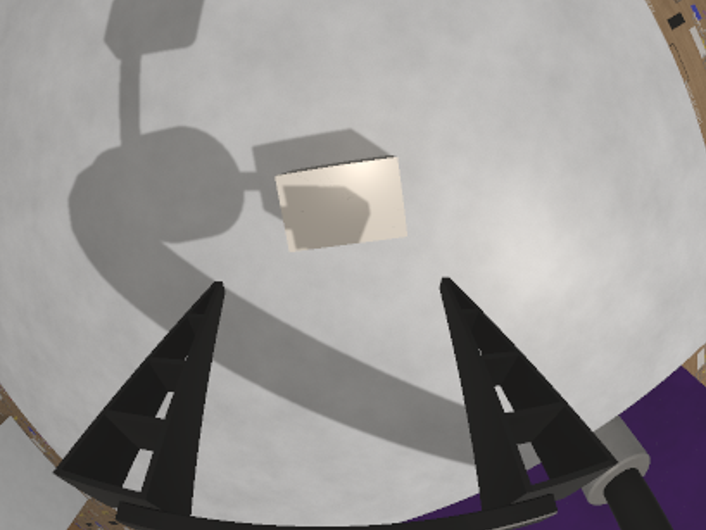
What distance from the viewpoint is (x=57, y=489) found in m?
1.336

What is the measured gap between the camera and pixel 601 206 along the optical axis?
0.225 metres

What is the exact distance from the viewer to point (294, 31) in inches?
7.75

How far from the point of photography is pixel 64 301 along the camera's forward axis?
267mm

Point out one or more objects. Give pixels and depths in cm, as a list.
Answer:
- block [342, 202]: 18.5 cm

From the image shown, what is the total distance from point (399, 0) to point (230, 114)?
13.3cm

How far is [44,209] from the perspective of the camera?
0.784 ft

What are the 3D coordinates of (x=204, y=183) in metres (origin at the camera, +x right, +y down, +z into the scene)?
(-0.101, -0.055, 0.230)

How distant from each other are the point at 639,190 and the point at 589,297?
0.306 feet

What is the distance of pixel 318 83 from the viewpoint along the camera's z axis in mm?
208

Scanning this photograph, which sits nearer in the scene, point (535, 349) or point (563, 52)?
point (563, 52)

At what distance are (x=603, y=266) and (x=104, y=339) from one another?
0.427 m

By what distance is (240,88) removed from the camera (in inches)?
8.25

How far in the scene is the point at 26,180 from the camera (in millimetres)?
231

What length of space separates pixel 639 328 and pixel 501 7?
285 mm

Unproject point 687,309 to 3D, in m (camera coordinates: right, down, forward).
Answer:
(0.326, 0.048, 0.249)

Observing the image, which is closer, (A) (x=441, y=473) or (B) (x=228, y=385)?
(B) (x=228, y=385)

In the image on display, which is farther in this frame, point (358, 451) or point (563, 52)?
point (358, 451)
